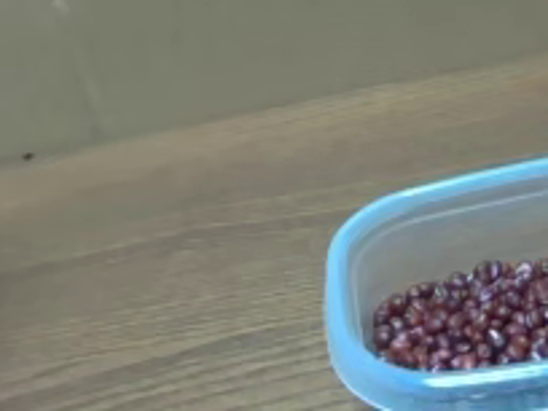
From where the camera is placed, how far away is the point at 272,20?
602 mm

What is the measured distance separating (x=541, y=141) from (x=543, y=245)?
6.67 inches

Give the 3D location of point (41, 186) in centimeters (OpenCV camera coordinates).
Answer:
(-15.9, -1.4, 61.2)

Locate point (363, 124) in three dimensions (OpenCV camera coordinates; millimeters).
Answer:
(60, -54, 578)

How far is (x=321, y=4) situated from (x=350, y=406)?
320mm

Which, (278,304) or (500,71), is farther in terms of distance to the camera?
(500,71)

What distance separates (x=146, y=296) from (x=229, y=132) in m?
0.182

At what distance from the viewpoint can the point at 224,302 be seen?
444mm

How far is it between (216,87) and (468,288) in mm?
336

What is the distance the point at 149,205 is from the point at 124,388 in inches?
6.54

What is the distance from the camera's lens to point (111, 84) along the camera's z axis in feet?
2.070

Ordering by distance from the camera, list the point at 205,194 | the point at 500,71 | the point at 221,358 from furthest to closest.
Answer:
the point at 500,71, the point at 205,194, the point at 221,358

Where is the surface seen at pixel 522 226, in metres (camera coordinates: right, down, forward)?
(0.100, 0.008, 0.349)

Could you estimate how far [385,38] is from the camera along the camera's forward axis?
0.606 meters

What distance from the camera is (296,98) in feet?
2.074

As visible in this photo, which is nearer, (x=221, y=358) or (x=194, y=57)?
(x=221, y=358)

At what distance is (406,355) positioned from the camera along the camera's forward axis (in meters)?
0.311

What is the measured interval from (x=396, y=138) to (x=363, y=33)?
0.096 metres

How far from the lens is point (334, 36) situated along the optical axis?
0.606m

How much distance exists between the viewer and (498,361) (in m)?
0.295

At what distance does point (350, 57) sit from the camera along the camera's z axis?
0.614m

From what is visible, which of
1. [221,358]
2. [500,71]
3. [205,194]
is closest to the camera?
[221,358]
